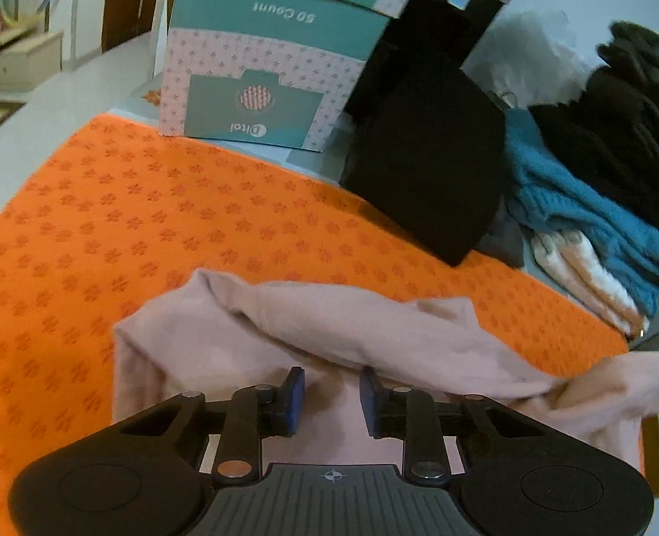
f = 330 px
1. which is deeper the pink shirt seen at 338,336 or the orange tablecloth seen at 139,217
the orange tablecloth
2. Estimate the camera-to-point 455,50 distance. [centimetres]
54.5 cm
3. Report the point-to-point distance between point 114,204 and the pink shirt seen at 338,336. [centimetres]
17.9 cm
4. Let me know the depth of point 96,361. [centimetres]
13.9 cm
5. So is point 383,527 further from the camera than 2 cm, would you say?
yes
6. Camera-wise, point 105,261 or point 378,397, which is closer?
point 378,397
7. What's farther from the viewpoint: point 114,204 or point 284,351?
point 114,204
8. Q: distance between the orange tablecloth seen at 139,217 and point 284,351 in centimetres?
13.8 cm
